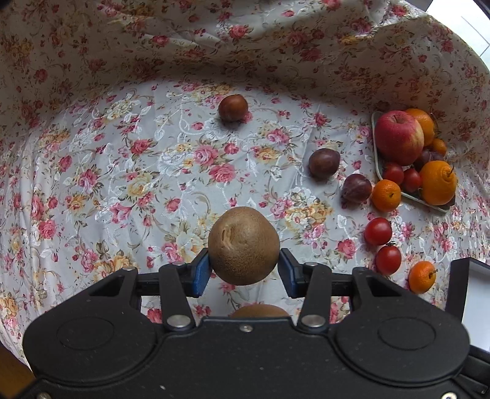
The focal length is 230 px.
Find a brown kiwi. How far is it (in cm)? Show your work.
Location: (243, 245)
Opposite edges: (216, 273), (268, 221)
Span in pixels = sqrt((268 - 216)^2 + (273 - 221)^2) = 74 px
Physical span ≈ 4.3 cm
Distance = focal length * physical span / span in pixels = 230 * 4.3 / 74 = 13.4 cm
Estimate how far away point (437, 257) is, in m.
0.252
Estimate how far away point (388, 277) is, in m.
0.234
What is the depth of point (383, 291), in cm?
7.7
